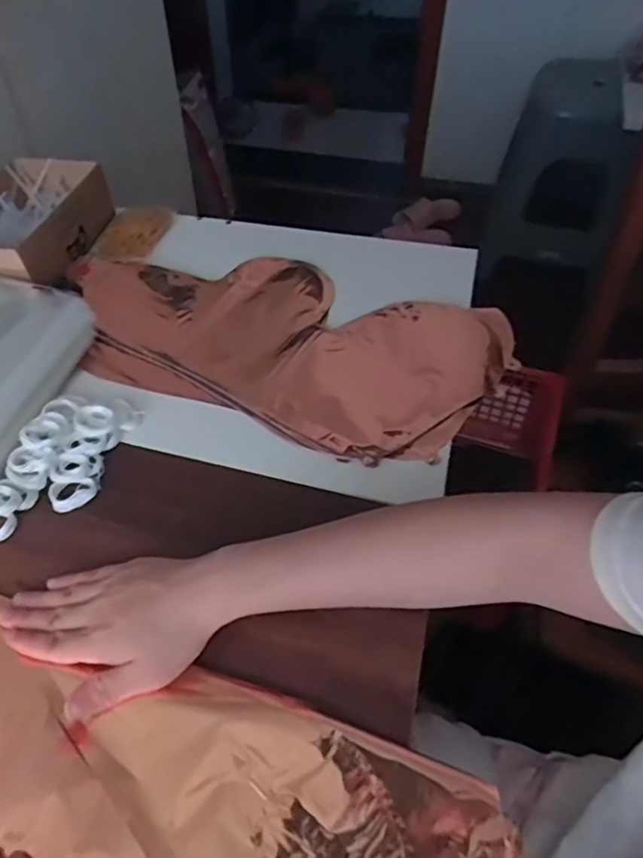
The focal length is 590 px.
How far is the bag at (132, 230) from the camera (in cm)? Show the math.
Edge pixels: (90, 253), (174, 213)
Physical size: about 11.1 cm
Size in pixels = sqrt((174 - 90)^2 + (253 - 213)^2) = 93 px
Depth = focal length * physical size / size in pixels = 590 * 11.1 / 93 = 70.4 cm
